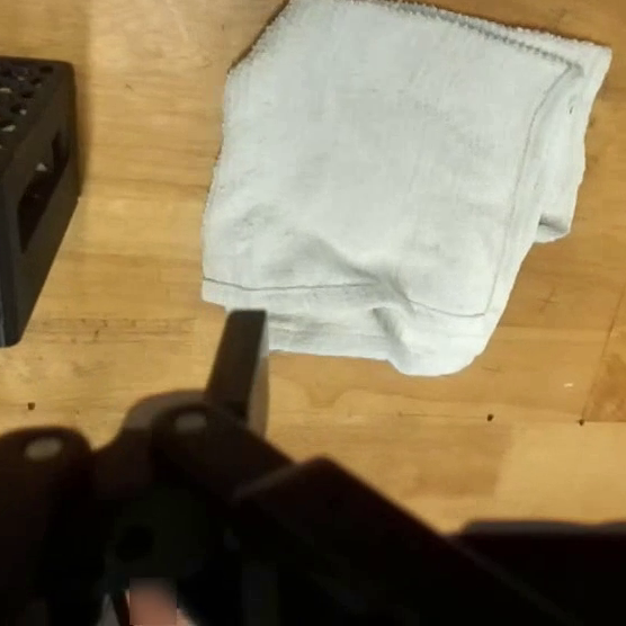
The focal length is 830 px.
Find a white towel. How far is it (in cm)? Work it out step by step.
Position in the image: (409, 106)
Edges: (353, 356), (432, 8)
Size in the image = sqrt((432 - 353)**2 + (356 - 8)**2) = 357 px
Physical size ~ 20.0 cm
Distance from the camera = focal length * physical size / size in the image = 830 * 20.0 / 357 = 46.5 cm
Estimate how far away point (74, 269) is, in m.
0.477
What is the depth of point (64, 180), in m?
0.405
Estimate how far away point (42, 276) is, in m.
0.364
